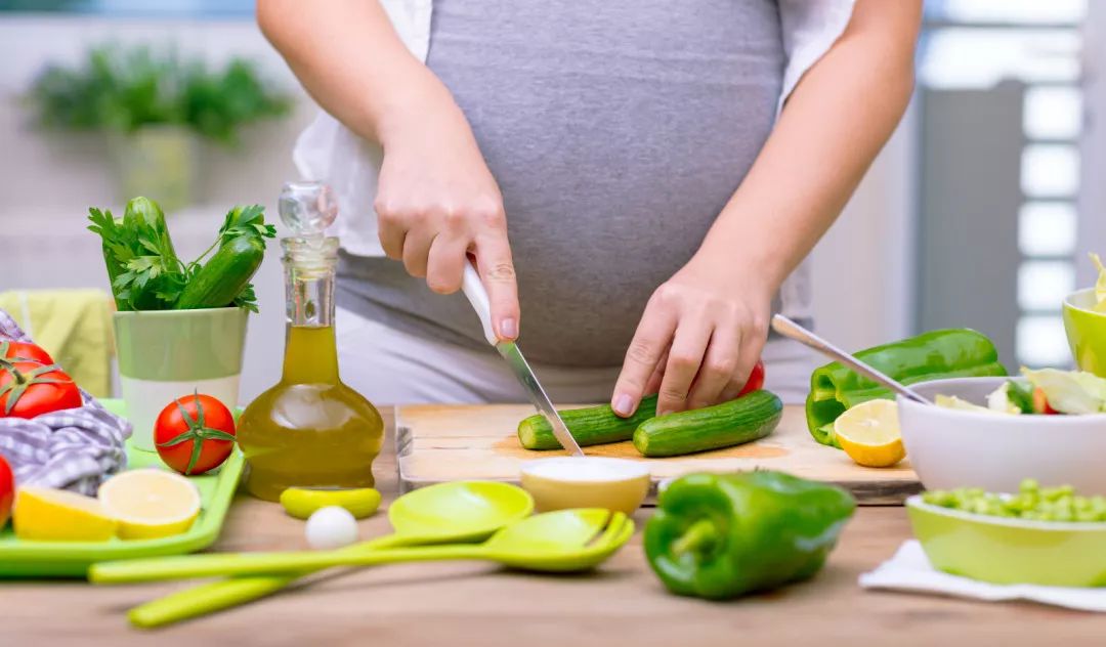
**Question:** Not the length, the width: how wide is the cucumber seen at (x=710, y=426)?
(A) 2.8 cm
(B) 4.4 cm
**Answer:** A

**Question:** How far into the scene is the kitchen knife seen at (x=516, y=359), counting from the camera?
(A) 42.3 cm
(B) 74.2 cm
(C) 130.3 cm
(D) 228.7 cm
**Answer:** C

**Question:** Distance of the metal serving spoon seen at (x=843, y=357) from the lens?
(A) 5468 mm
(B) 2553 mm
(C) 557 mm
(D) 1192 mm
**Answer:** D

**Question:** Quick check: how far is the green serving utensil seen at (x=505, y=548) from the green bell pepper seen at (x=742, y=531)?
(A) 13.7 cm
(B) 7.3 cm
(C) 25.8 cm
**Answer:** A

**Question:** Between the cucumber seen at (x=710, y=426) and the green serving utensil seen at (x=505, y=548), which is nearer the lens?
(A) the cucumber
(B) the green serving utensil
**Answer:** B

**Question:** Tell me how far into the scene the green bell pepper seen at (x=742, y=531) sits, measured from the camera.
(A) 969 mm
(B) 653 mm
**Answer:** A

